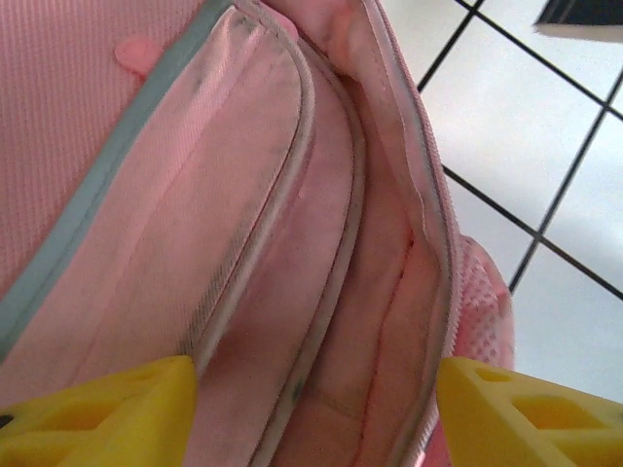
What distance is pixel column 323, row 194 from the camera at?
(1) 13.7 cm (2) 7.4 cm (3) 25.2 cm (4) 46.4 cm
1
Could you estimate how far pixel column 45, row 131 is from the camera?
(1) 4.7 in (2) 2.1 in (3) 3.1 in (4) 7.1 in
1
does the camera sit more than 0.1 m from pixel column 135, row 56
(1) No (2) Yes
2
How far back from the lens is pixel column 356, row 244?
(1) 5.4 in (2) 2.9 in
1
